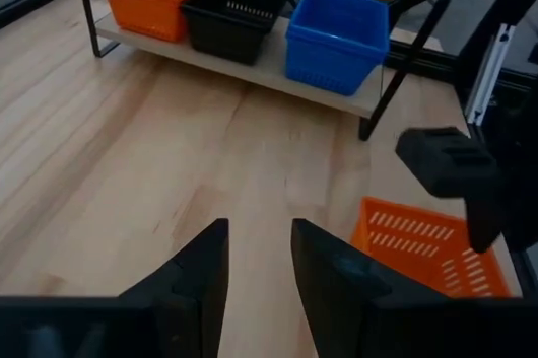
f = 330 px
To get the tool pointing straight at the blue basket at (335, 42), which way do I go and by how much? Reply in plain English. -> The end effector points straight at the blue basket at (335, 42) after shifting 10.2 cm right and 7.4 cm up.
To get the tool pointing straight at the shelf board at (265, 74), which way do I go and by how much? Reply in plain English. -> The end effector points straight at the shelf board after shifting 2.9 cm right and 3.6 cm up.
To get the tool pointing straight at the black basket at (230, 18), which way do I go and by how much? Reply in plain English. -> The end effector points straight at the black basket at (230, 18) after shifting 1.6 cm left and 10.1 cm up.
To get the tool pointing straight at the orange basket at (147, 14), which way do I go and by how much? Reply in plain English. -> The end effector points straight at the orange basket at (147, 14) after shifting 12.4 cm left and 11.0 cm up.
